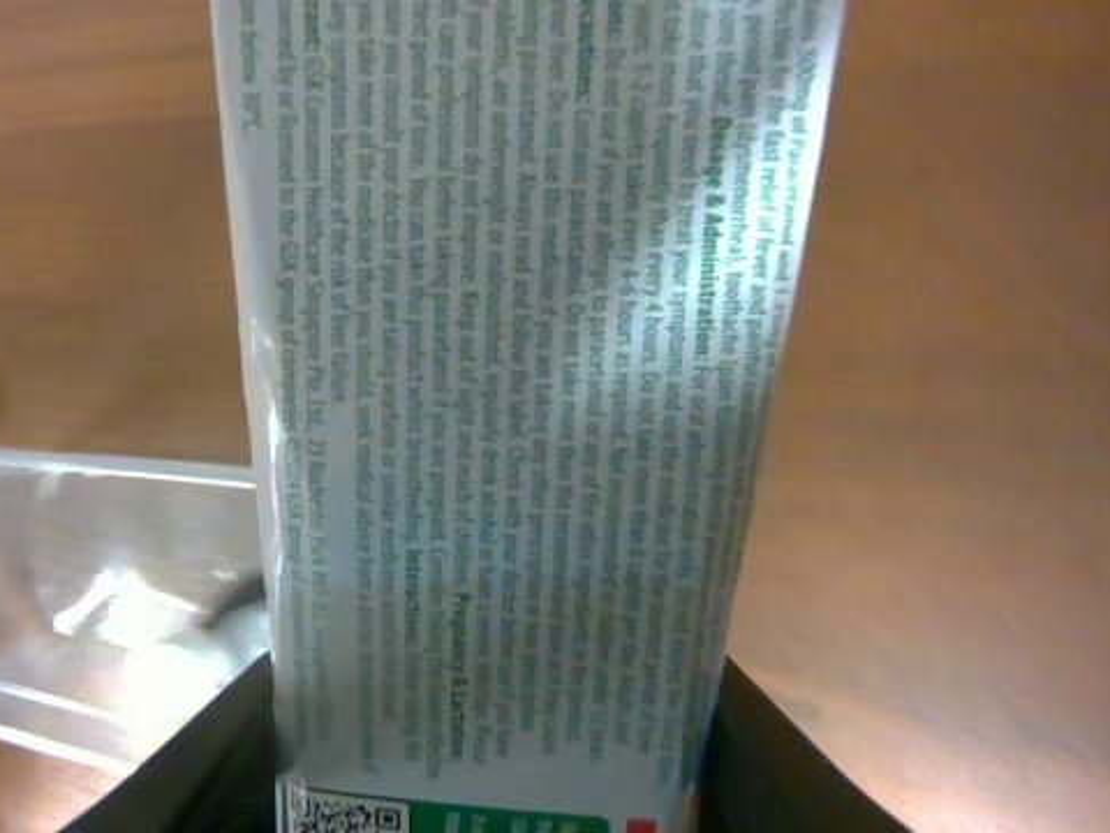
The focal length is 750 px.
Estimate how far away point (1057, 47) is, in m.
0.287
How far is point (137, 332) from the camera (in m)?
0.445
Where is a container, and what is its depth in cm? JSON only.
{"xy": [47, 568], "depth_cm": 46.8}
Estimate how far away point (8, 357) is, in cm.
48.2
